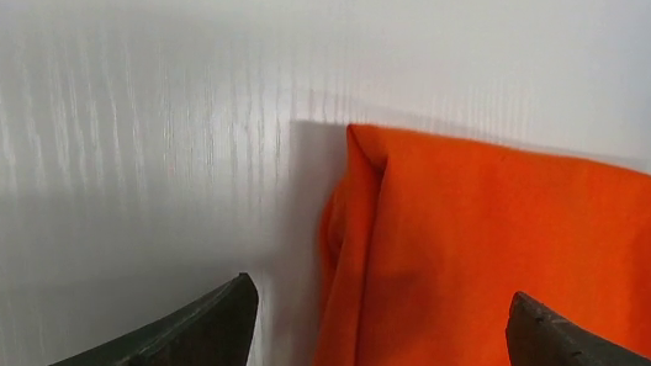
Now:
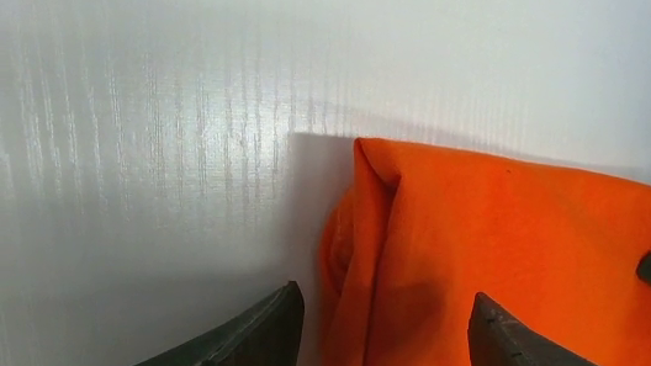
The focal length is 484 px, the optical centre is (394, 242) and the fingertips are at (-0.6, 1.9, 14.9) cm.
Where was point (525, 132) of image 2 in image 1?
[526, 122]
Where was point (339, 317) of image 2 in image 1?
[334, 294]
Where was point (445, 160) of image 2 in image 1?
[437, 147]
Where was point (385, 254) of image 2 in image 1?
[375, 234]
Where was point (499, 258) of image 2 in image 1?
[495, 241]
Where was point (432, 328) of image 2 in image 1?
[424, 308]
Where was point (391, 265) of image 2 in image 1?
[381, 245]
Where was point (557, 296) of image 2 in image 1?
[557, 282]
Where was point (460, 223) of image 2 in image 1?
[454, 206]
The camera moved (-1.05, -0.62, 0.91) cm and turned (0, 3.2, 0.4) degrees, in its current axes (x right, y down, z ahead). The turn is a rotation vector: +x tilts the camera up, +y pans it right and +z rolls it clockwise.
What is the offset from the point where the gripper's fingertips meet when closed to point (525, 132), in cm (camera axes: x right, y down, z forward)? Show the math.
Same point in image 1: (526, 122)
Lens distortion: small
Corrected for the turn = (526, 122) rotated by (0, -3.2, -0.4) degrees = (497, 123)
Disparity in x = 497 - 525 = -28 px
Pixels from centre = 497 - 394 = 103 px
Depth = (focal length * move right - pixels from centre * move ahead) / disparity = (484 * (-1.05) - 103 * 0.91) / (-28) = (-508.2 - 93.73) / (-28) = -601.93 / (-28) = 21.5 cm
Right of the camera = (x - centre x) * depth / focal length = (525 - 394) * 21.5 / 484 = 5.8 cm
Down from the camera = (y - centre y) * depth / focal length = (132 - 242) * 21.5 / 484 = -4.9 cm
Offset = (right, down, depth) - fingertips = (5.8, -4.9, 21.5) - (-0.6, 1.9, 14.9) = (6.4, -6.8, 6.6) cm
Between the fingers? no
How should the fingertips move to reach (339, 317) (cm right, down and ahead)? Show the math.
Same point in image 1: (334, 294)
Lens distortion: small
Corrected for the turn = (334, 294) rotated by (0, -3.2, -0.4) degrees = (307, 295)
Disparity in x = 307 - 339 = -32 px
Pixels from centre = 307 - 394 = -87 px
Depth = (focal length * move right - pixels from centre * move ahead) / disparity = (484 * (-1.05) - (-87) * 0.91) / (-32) = (-508.2 - (-79.17)) / (-32) = -429.03 / (-32) = 13.4 cm
Right of the camera = (x - centre x) * depth / focal length = (339 - 394) * 13.4 / 484 = -1.5 cm
Down from the camera = (y - centre y) * depth / focal length = (317 - 242) * 13.4 / 484 = 2.1 cm
Offset = (right, down, depth) - fingertips = (-1.5, 2.1, 13.4) - (-0.6, 1.9, 14.9) = (-0.9, 0.2, -1.5) cm
Between the fingers? maybe
